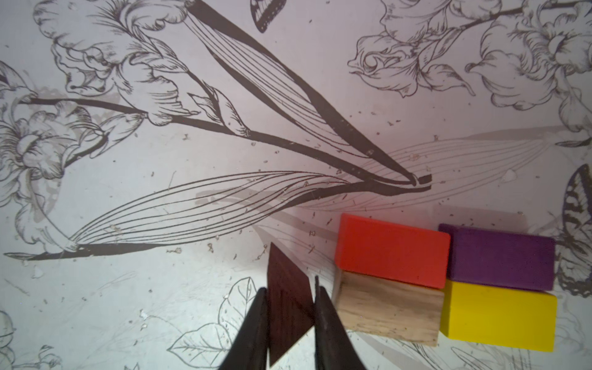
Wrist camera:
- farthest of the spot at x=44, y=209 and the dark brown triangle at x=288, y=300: the spot at x=44, y=209
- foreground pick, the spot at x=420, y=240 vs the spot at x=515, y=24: the spot at x=420, y=240
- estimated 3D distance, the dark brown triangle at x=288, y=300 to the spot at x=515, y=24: 21.6cm
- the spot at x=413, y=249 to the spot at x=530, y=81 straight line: 13.5cm
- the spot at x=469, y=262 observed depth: 11.9cm
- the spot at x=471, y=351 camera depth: 13.3cm
